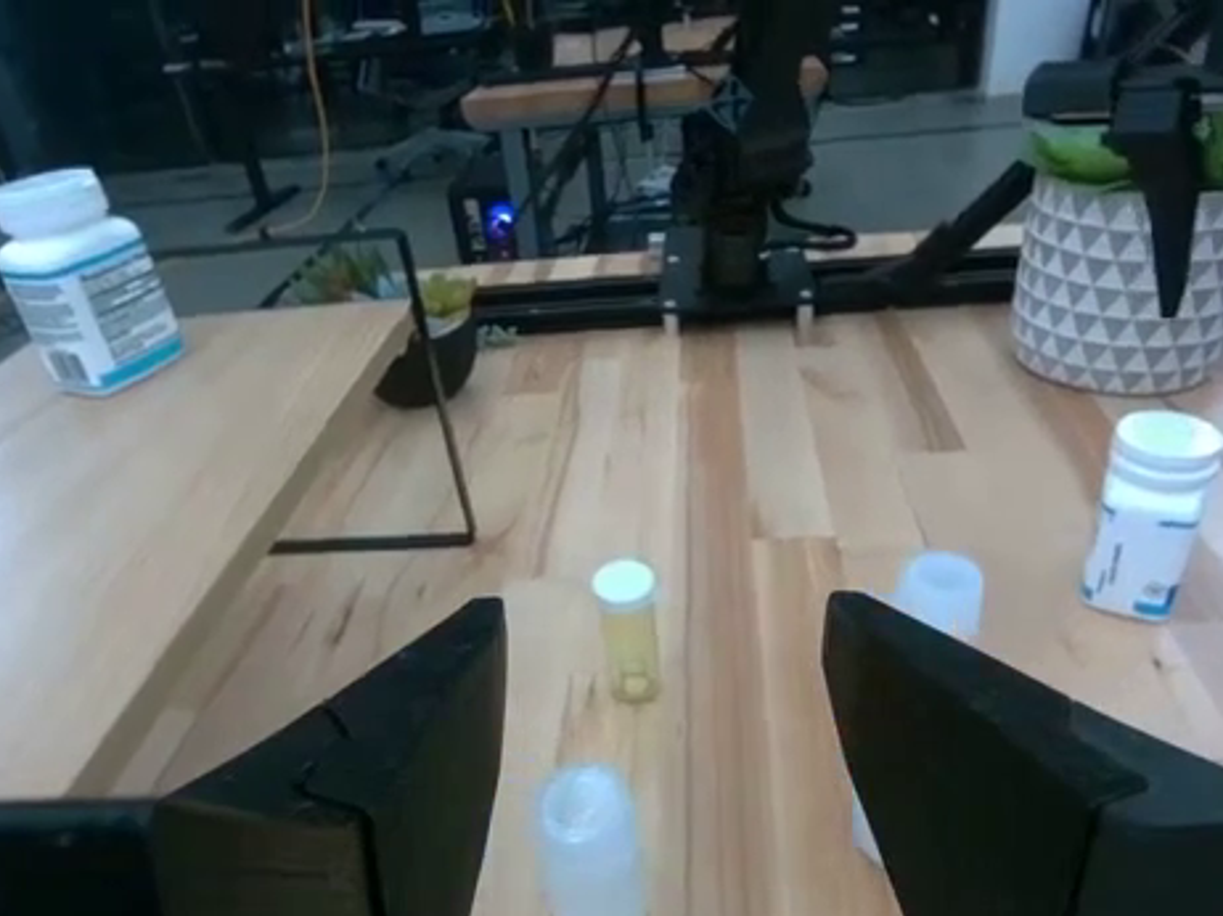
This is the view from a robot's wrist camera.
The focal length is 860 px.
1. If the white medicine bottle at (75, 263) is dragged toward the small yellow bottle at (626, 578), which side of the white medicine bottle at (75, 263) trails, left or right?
left
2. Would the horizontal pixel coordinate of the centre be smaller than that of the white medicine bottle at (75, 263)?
no
